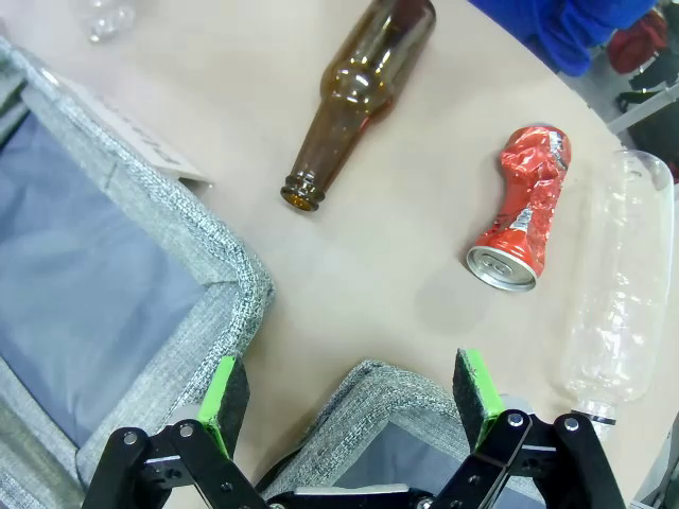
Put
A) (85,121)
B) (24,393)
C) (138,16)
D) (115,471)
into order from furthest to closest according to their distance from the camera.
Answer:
(138,16), (24,393), (85,121), (115,471)

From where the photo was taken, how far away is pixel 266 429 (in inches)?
9.43

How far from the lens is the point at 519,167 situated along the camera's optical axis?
260mm

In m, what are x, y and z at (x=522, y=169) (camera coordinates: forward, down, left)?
(0.257, -0.069, -0.135)

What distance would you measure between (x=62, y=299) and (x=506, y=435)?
0.281m

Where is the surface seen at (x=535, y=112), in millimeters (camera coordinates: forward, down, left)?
(306, -139, -180)

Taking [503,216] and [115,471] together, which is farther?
[503,216]

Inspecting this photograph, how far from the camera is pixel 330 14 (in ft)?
0.951

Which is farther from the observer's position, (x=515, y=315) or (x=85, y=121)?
(x=515, y=315)

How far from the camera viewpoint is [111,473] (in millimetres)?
74

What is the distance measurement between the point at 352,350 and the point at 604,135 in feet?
1.099

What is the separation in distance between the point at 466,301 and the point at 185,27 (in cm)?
32.5

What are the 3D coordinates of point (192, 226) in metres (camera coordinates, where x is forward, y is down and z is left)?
(0.166, -0.016, 0.068)

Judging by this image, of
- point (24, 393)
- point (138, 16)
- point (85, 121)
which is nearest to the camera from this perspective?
point (85, 121)

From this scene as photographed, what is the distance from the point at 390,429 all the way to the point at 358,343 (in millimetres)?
65

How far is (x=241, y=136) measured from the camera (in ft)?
0.868

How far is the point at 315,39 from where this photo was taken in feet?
0.932

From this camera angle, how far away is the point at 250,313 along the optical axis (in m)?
0.156

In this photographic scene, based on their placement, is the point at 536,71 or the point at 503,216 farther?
the point at 536,71

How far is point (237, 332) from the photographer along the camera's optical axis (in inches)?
6.09

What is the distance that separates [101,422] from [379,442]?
197mm

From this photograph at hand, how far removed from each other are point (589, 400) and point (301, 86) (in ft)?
1.189

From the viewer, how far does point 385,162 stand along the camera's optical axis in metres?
0.277
